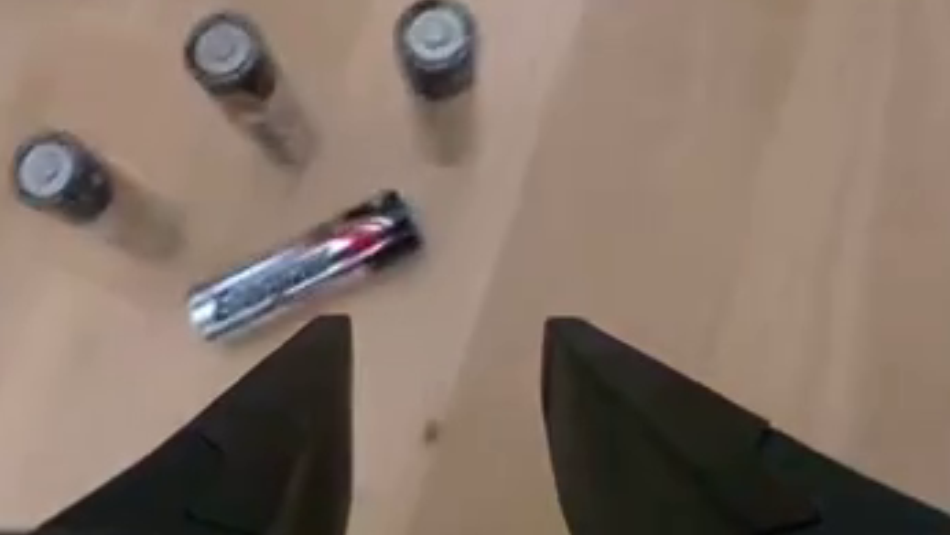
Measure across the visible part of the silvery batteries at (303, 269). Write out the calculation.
Actual size ≈ 5.0 cm
Opposite edges: (192, 325), (413, 214)
Apparent size = √((413 − 192)² + (325 − 214)²) = 247 px
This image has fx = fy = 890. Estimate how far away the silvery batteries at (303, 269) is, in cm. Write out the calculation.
Depth = focal length × actual size / apparent size = 890 × 5.0 / 247 = 18.0 cm
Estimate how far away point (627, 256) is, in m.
0.19
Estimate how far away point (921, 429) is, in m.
0.17
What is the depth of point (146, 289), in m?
0.20
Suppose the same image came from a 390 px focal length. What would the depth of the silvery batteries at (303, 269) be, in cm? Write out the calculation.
Depth = focal length × actual size / apparent size = 390 × 5.0 / 247 = 7.9 cm
